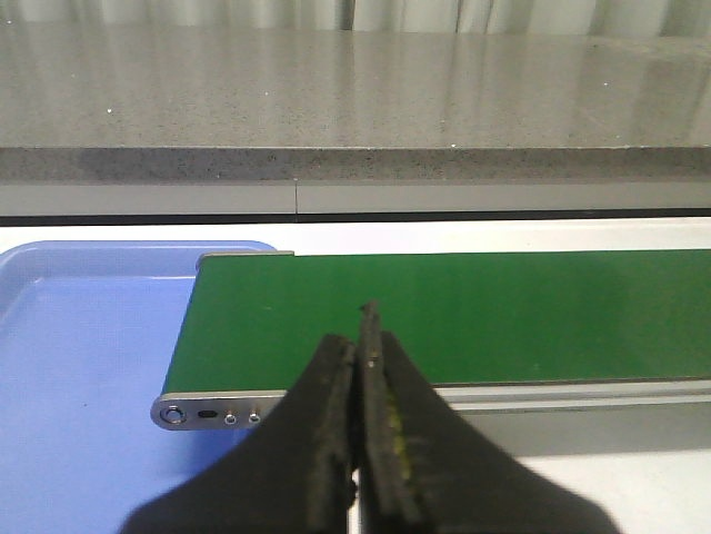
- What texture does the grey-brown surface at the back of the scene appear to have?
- It has a finely speckled, stone-like texture.
- depth from camera for the blue tray near column 78, row 367
Use a full sentence.
- The blue tray near column 78, row 367 is at a depth of 16.8 inches.
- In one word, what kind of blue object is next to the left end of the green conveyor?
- Tray
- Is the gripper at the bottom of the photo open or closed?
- It appears closed.
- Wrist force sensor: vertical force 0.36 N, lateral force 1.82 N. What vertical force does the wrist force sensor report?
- The wrist force sensor reports a vertical force of 0.36 N.
